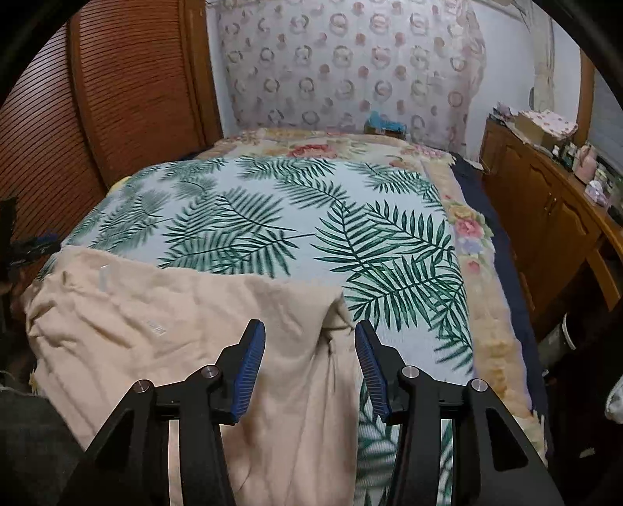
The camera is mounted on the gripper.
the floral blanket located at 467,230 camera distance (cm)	72
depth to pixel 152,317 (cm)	16
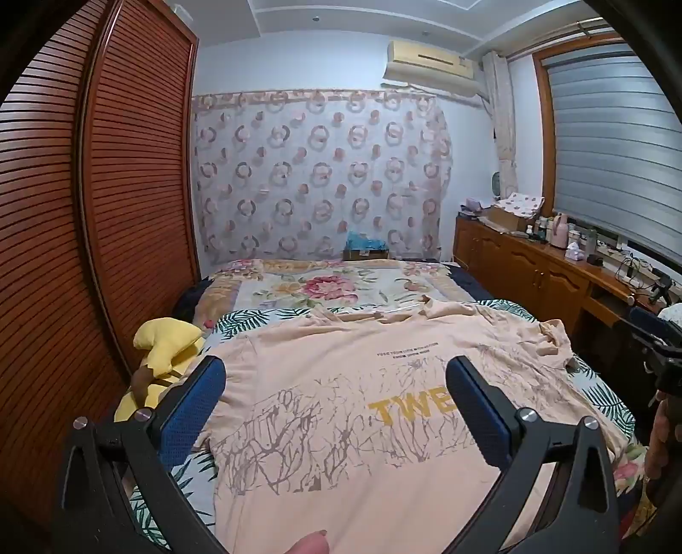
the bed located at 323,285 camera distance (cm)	129
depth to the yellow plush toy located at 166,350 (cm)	45
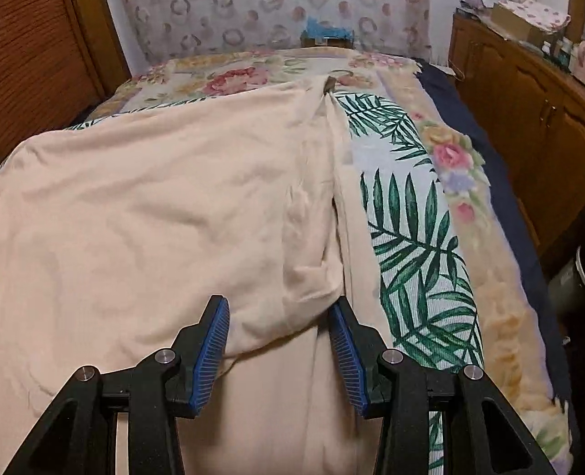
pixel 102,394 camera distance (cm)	6
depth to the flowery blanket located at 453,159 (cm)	61
